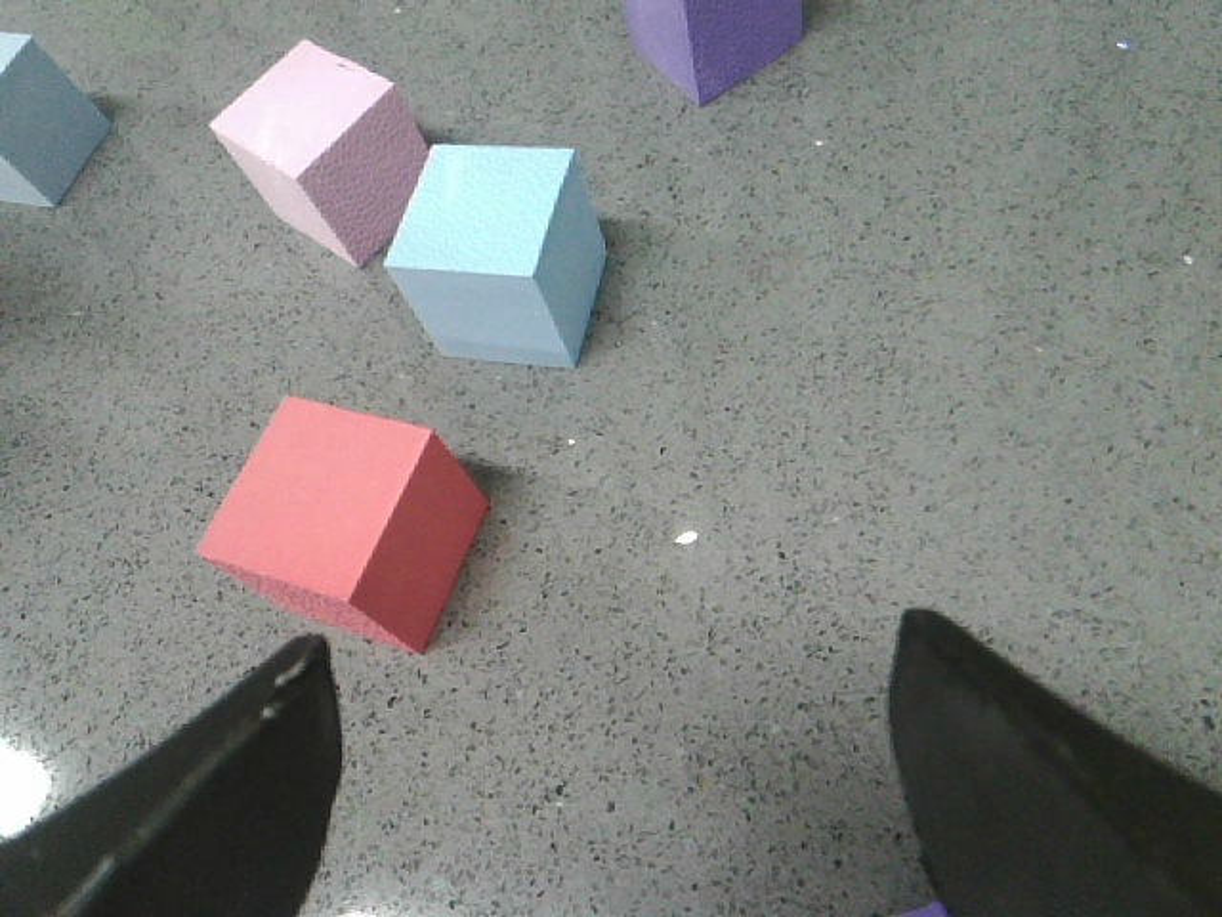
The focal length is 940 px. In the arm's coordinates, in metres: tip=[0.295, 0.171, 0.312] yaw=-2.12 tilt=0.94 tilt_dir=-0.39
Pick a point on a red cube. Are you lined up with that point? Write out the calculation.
Red cube: pixel (346, 518)
Where the gripper would land, going straight down: (776, 889)
Gap right in the image: about -0.119 m
Gap up in the image: about 0.104 m
Image right, in the arm's axes = (cos(yaw), sin(yaw)) = (cos(-2.12), sin(-2.12)) = (-0.522, -0.853)
Image up, in the arm's axes = (-sin(yaw), cos(yaw)) = (0.853, -0.522)
Move = gap right * image right + gap up * image up = -0.119 * (-0.522, -0.853) + 0.104 * (0.853, -0.522) = (0.151, 0.047) m
Goal = tip + move = (0.295, 0.171) + (0.151, 0.047) = (0.446, 0.218) m
Distance to move = sqrt(0.151^2 + 0.047^2) = 0.158 m
Lined up (within 0.02 m)? 0.158 >= 0.02, so no
